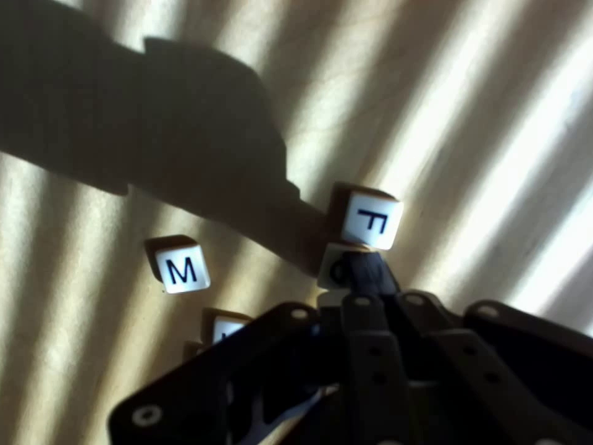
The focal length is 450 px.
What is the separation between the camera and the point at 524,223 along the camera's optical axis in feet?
0.54

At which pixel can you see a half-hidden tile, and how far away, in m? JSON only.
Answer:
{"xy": [333, 271], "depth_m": 0.174}

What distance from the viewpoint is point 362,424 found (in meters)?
0.07

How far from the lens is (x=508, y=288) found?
0.574 feet

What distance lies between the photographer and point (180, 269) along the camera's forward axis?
6.98 inches

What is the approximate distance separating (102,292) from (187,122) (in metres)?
0.08

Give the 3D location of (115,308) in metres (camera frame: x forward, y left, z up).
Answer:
(0.192, 0.078, -0.037)

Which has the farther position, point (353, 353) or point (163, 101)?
point (163, 101)

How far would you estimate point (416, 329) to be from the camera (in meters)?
0.12

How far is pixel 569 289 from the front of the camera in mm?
173

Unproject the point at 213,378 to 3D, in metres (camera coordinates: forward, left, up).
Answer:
(0.095, 0.018, -0.033)

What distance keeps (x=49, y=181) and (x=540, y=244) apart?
0.19 metres

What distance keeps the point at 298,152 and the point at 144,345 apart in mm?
110

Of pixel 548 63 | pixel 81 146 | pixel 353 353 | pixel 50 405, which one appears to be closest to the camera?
pixel 353 353

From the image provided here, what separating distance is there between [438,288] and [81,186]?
0.14 m

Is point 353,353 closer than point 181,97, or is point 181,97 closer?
point 353,353

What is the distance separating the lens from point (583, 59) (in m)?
0.14

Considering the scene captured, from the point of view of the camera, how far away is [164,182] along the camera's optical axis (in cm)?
17.0
